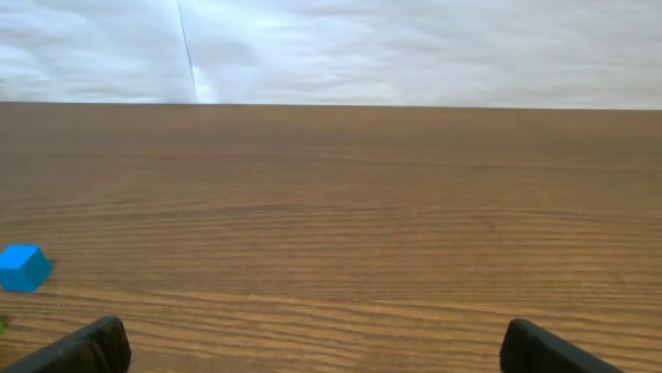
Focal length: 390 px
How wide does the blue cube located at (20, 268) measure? 0.040 metres or so.
